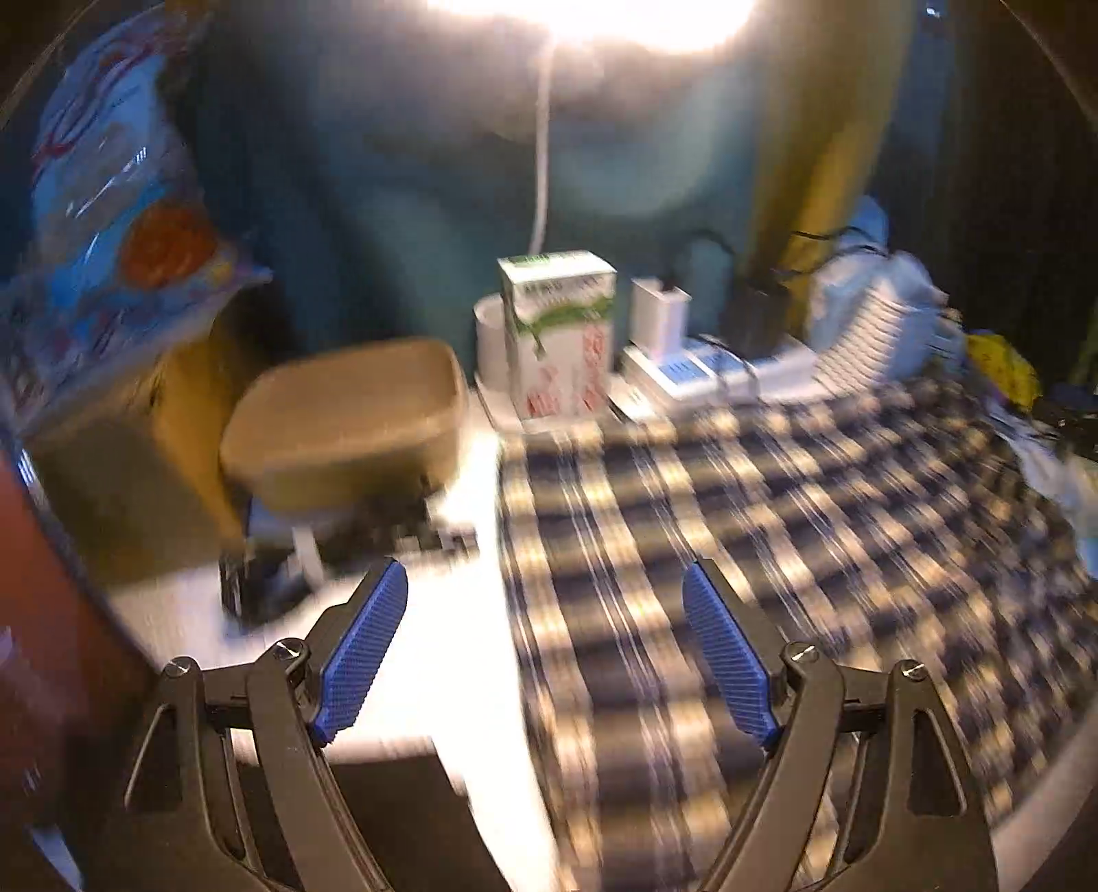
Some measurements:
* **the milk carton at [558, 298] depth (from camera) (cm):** 24
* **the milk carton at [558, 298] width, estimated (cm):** 7
